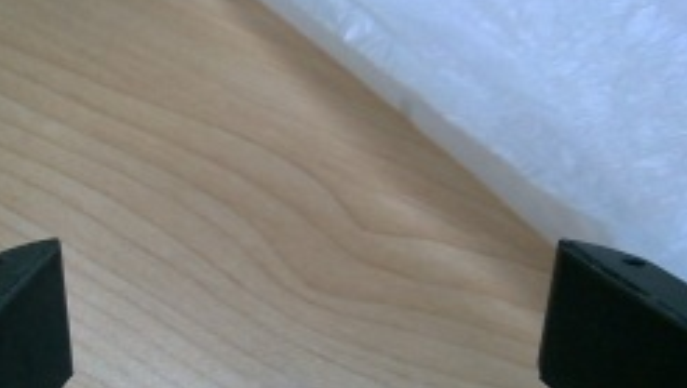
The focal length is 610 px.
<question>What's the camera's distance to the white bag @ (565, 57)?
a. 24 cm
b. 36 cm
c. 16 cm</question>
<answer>a. 24 cm</answer>
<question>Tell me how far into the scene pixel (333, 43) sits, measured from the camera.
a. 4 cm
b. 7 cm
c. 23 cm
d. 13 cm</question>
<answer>c. 23 cm</answer>
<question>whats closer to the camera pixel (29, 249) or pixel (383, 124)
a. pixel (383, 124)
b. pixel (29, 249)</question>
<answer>b. pixel (29, 249)</answer>
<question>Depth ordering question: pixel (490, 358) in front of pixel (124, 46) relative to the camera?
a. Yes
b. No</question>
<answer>a. Yes</answer>
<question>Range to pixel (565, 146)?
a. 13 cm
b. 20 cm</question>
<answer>b. 20 cm</answer>
